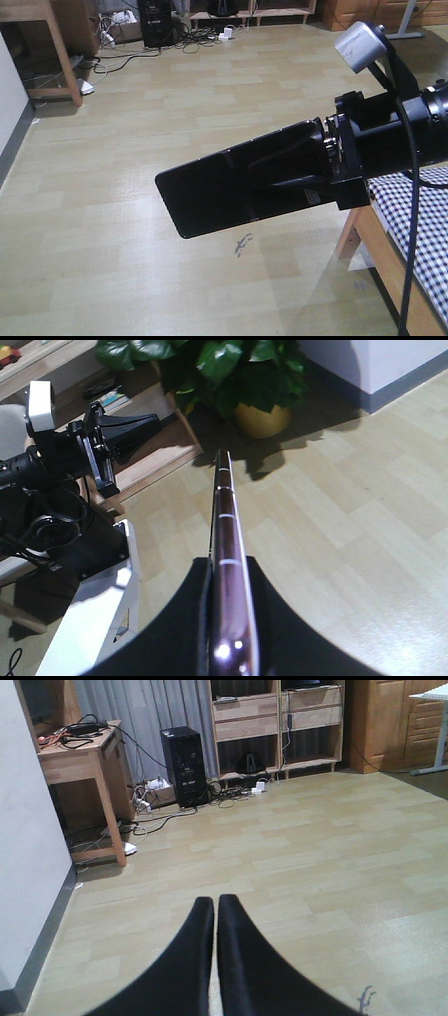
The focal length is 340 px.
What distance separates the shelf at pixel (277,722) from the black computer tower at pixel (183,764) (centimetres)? Roughly 83cm.
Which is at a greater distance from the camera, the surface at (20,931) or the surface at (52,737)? The surface at (52,737) is farther.
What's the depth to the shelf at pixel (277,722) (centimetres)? About 270cm from the camera.
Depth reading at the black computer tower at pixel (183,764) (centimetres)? I'd say 249cm.
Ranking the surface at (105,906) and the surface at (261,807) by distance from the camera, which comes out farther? The surface at (261,807), by depth.
